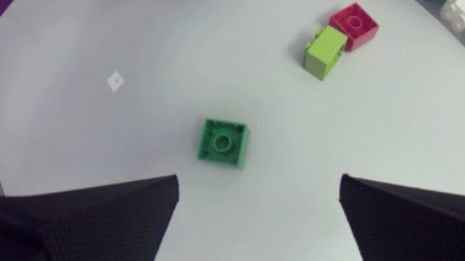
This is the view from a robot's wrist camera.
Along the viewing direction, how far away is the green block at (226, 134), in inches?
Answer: 7.8 in
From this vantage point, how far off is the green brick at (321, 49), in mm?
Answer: 207 mm
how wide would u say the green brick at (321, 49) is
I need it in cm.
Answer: 2.5 cm
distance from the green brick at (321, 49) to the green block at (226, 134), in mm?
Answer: 95 mm
